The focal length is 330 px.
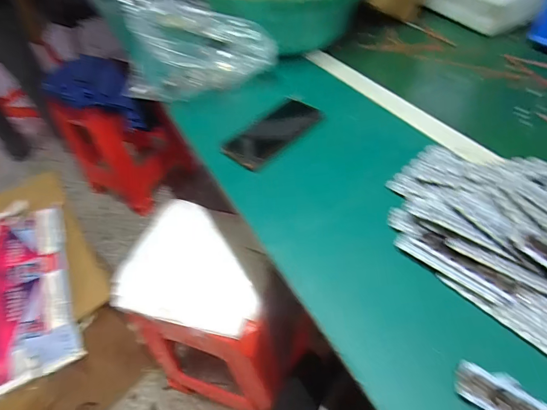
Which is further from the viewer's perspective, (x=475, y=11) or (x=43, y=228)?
(x=43, y=228)

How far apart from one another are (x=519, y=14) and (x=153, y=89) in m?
0.699

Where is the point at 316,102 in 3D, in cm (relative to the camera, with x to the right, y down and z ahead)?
(7.3, -17.3, 56.5)

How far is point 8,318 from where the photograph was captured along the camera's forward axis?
30.27 inches

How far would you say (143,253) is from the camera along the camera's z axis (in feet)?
2.081

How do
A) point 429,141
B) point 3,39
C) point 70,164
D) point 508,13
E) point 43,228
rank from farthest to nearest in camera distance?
1. point 70,164
2. point 3,39
3. point 43,228
4. point 508,13
5. point 429,141

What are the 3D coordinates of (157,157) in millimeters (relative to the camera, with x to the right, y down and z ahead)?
(-521, -214, 1502)

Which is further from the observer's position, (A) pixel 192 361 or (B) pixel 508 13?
(A) pixel 192 361

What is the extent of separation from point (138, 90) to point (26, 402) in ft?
2.354

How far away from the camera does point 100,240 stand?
1418 millimetres

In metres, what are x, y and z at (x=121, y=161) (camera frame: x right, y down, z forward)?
(-0.646, -0.186, 1.418)

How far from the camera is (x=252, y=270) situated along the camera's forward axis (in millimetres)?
613

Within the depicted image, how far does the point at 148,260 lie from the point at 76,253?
0.362m

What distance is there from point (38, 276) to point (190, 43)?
690 millimetres

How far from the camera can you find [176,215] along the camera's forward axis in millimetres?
703

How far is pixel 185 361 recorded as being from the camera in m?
1.069

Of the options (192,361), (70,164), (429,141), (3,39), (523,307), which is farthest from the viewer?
(70,164)

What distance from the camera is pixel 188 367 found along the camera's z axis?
105.7 centimetres

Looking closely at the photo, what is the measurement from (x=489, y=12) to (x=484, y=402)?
2.232 feet

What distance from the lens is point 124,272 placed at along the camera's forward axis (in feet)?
2.112

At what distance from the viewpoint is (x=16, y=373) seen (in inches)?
27.45

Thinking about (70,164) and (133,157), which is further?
(70,164)

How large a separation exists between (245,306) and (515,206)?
0.428 m
